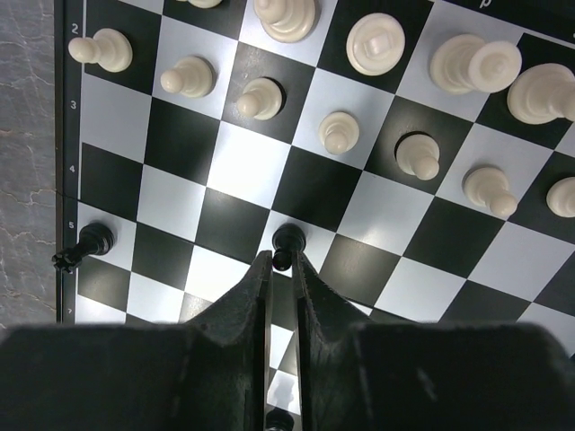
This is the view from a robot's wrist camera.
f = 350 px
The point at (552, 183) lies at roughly 13.5 cm from the camera.
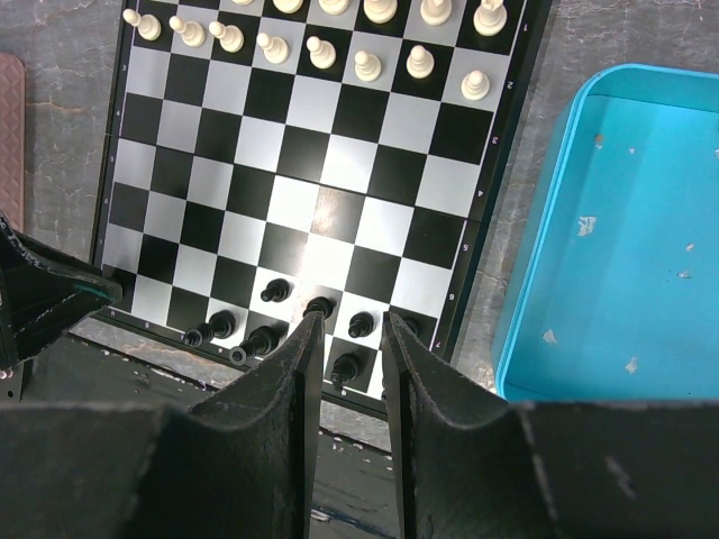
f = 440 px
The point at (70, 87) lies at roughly 34.1 cm from the camera.
